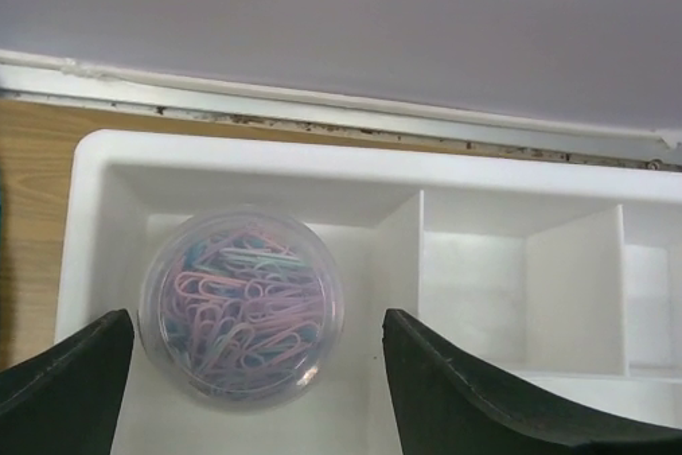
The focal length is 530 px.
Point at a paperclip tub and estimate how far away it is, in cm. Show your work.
Location: (242, 304)
Edges: (193, 388), (294, 219)
Span in the image = √((294 - 193)² + (388 - 219)²) = 197 px
Real span ≈ 6.2 cm
Distance from the camera = focal length × real span / span in the image = 530 × 6.2 / 197 = 16.7 cm
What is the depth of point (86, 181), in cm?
14.4
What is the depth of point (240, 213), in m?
0.17
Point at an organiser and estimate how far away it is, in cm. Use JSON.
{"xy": [246, 156], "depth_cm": 14.7}
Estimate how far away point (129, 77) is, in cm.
42.8
